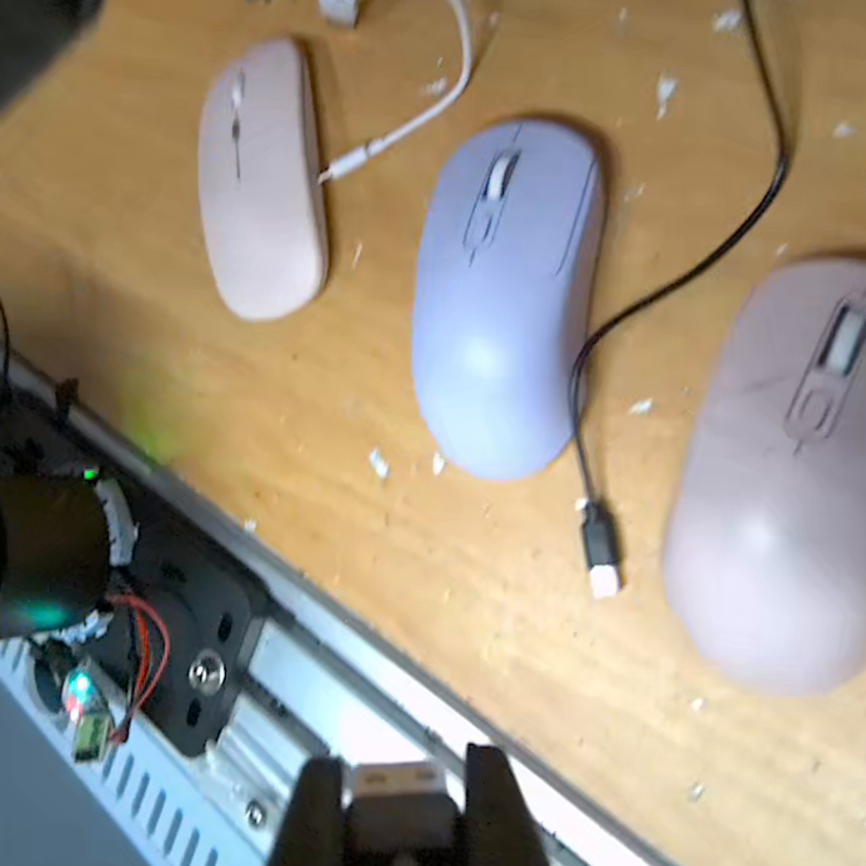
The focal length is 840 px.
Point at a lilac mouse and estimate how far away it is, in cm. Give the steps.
Location: (507, 304)
Edges: (415, 284), (590, 309)
Apparent span = sqrt((590 - 415)^2 + (309 - 284)^2) = 177 px
Real span: about 5.5 cm
Distance from the camera = focal length * real span / apparent span = 840 * 5.5 / 177 = 26.1 cm
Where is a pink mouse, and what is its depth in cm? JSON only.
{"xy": [826, 472], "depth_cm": 20.2}
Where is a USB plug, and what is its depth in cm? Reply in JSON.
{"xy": [398, 831], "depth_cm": 8.5}
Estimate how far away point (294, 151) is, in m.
0.329
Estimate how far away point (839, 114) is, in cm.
24.3
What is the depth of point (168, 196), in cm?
39.7
